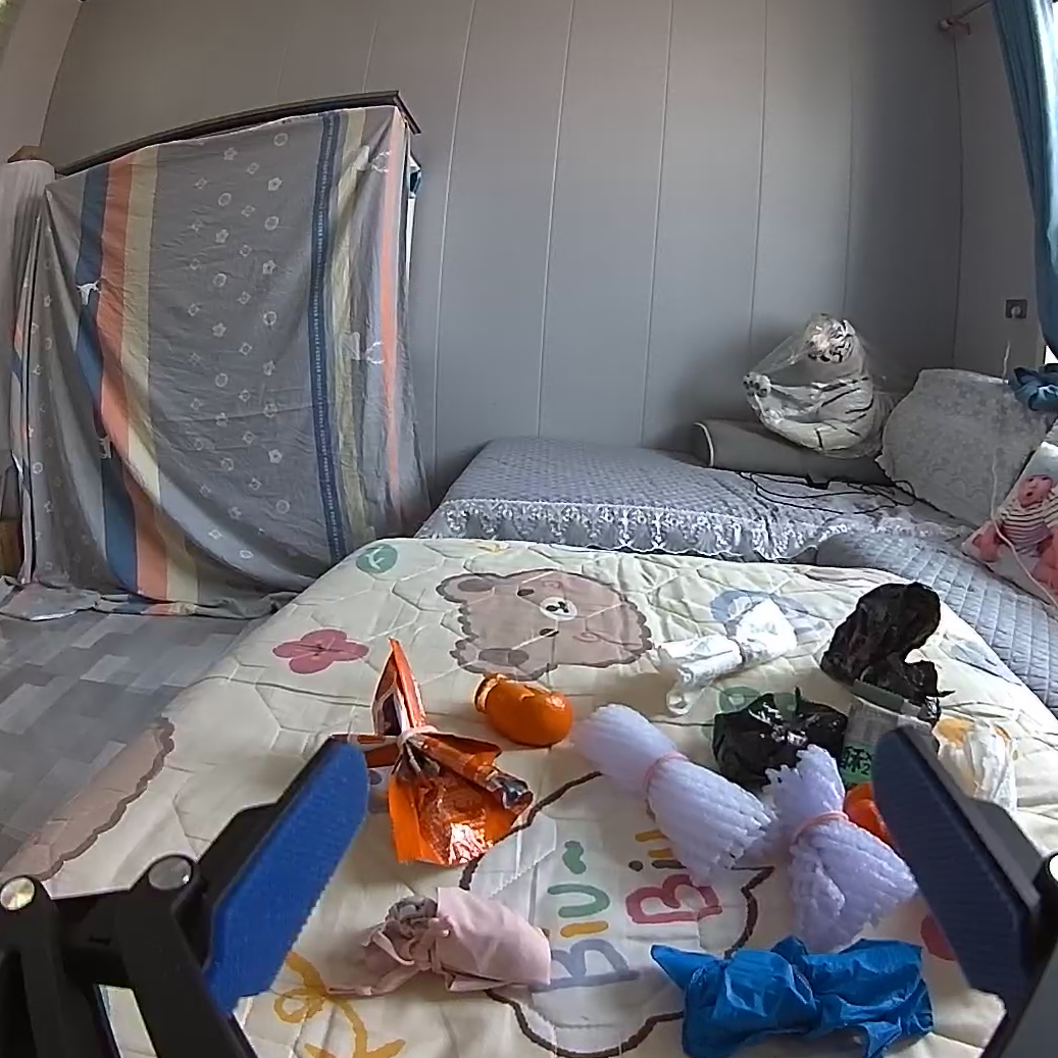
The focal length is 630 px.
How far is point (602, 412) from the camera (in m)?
2.347
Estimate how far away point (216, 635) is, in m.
1.640
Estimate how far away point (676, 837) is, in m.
0.307
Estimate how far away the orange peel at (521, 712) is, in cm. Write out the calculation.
Real size ≈ 4.4 cm
Endpoints: (508, 740), (536, 682)
Apparent size = sqrt((536 - 508)^2 + (740 - 682)^2) = 64 px
Depth = focal length * real size / apparent size = 630 * 4.4 / 64 = 43.3 cm
